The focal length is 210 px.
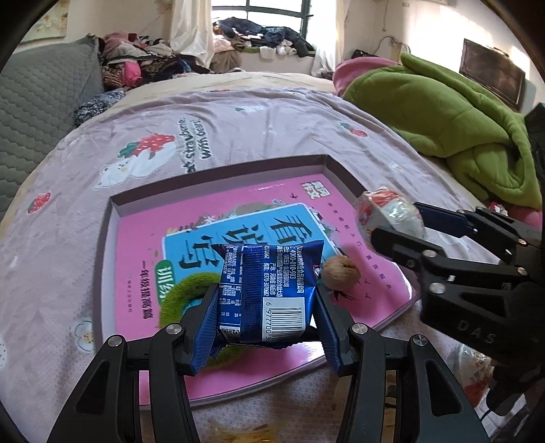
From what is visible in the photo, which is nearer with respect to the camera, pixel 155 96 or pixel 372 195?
pixel 372 195

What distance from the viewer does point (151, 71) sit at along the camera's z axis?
1.024 m

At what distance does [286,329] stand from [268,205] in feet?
0.555

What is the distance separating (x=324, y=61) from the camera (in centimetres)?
194.5

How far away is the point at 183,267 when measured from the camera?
187mm

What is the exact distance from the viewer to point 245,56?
71.32 inches

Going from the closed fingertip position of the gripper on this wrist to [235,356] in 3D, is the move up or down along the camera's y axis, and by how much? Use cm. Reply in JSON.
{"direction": "down", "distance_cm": 5.6}

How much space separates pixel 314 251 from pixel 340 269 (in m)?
0.062

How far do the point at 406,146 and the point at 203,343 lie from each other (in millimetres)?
539

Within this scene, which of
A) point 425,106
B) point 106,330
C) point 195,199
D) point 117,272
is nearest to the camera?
point 106,330

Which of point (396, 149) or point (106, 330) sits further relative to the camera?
point (396, 149)

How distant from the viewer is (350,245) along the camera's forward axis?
0.711 ft

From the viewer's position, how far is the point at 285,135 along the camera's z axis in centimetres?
37.7

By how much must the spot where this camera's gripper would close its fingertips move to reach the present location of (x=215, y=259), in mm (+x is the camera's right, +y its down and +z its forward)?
(-51, -10, 64)

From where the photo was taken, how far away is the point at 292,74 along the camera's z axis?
1.146 m

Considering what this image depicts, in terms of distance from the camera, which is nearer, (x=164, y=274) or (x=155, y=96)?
(x=164, y=274)

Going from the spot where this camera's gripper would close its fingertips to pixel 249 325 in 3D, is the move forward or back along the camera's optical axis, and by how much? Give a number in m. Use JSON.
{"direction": "back", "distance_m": 0.032}

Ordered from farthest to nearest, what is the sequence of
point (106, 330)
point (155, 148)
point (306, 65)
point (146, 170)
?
1. point (306, 65)
2. point (155, 148)
3. point (146, 170)
4. point (106, 330)

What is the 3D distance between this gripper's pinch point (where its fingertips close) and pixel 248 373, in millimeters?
71

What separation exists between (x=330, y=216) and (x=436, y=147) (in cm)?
47.9

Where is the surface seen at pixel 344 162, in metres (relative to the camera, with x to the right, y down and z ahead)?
(0.131, -0.124, 0.333)

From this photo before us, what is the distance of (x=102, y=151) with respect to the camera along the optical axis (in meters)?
0.316

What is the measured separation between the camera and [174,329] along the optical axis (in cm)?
7.5

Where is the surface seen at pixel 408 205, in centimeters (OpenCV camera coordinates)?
(10.4, -2.1, 13.1)

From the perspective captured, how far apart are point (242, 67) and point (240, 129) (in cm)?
235.7

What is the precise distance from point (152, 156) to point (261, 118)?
25.4 centimetres

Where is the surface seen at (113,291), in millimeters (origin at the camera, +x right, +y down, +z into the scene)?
(-151, 55, 158)
